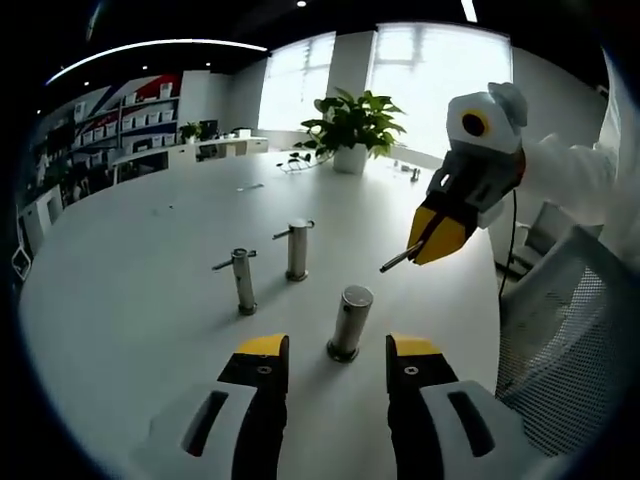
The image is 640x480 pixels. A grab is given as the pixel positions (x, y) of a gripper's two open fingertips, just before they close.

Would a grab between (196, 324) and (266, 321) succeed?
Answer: No

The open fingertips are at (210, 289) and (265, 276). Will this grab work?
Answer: Yes

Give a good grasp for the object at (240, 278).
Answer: [[229, 275], [261, 290]]

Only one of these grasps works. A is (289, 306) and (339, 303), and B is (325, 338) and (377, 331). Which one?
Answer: B

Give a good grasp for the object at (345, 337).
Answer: [[329, 335], [372, 323]]

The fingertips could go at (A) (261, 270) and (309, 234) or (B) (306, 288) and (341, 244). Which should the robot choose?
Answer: A

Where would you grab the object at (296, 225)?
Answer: [[272, 244], [322, 257]]

